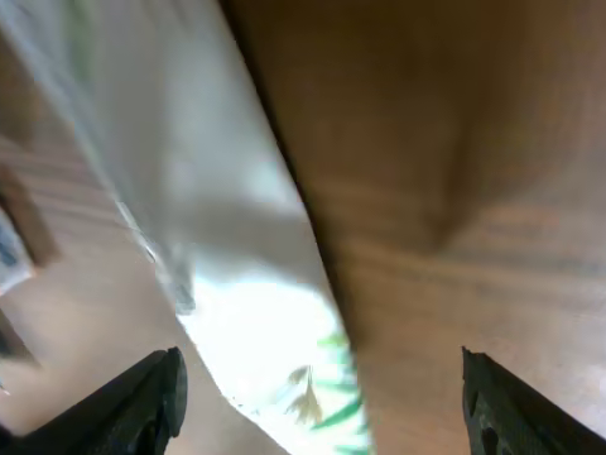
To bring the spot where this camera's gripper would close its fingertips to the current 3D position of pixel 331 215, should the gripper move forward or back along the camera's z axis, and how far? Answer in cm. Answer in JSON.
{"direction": "forward", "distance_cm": 3.6}

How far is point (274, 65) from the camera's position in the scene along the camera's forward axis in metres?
0.118

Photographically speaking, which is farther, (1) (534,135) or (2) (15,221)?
(2) (15,221)

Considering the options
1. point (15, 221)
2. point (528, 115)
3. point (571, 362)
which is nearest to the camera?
point (528, 115)

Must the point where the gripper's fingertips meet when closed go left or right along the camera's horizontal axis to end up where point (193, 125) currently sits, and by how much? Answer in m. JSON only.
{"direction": "left", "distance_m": 0.036}

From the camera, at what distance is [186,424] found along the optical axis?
0.821 feet

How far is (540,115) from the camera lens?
0.091m

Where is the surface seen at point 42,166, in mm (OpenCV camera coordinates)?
(-126, -30, 200)

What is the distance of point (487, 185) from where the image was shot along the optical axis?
104 millimetres

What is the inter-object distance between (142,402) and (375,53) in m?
0.095

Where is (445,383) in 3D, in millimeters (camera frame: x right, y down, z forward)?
(49, 54, 139)

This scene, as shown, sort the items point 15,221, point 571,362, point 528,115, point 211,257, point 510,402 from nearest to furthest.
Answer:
point 510,402 → point 528,115 → point 571,362 → point 211,257 → point 15,221

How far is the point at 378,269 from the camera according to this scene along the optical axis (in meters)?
0.132

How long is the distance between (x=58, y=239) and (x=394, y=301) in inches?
7.33

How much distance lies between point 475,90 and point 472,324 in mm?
69

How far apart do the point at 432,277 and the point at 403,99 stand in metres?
0.053

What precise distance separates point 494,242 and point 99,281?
19.9 cm

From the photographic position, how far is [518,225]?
0.104 metres

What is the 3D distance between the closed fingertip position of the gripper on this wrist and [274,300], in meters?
0.053

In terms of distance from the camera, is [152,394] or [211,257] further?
[211,257]

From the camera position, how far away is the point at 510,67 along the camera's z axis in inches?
3.55

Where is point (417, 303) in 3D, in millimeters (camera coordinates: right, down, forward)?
(37, 24, 130)

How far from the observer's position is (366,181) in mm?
120

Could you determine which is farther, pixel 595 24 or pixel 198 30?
pixel 198 30

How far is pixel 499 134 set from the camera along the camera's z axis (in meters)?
0.097

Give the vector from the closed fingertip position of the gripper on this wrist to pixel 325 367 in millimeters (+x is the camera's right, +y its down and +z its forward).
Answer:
(6, 19, 61)

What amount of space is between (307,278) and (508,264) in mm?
62
